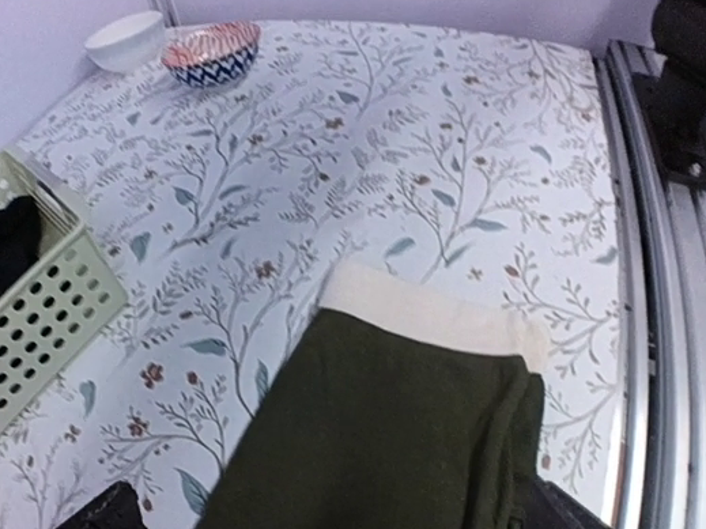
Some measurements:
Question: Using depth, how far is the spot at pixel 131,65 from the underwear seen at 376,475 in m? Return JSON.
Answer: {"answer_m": 0.616}

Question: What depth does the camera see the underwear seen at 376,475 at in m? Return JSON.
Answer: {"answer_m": 0.215}

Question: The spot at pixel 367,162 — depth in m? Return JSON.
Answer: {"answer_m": 0.383}

